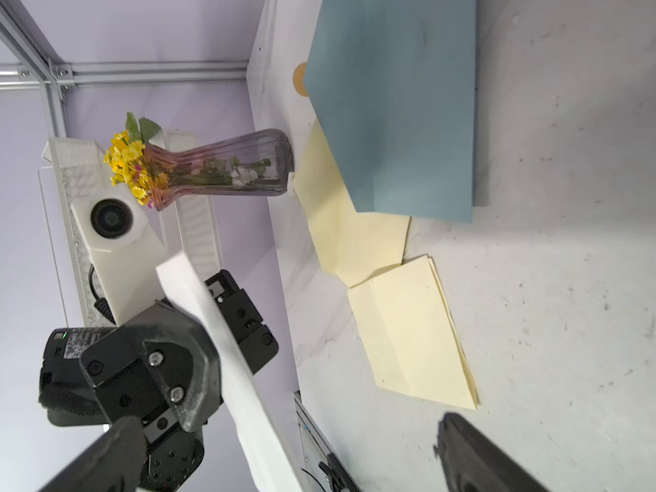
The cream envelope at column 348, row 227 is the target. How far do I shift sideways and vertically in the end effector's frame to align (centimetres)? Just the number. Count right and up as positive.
[+6.8, -4.7]
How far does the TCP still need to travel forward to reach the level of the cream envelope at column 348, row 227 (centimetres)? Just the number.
27.0
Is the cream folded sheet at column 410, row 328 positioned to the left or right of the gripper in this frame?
right
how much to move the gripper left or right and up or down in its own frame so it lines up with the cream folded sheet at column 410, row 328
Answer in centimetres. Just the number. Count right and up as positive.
[+10.6, -8.8]
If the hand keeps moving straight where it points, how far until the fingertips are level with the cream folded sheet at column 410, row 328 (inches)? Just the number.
6.1
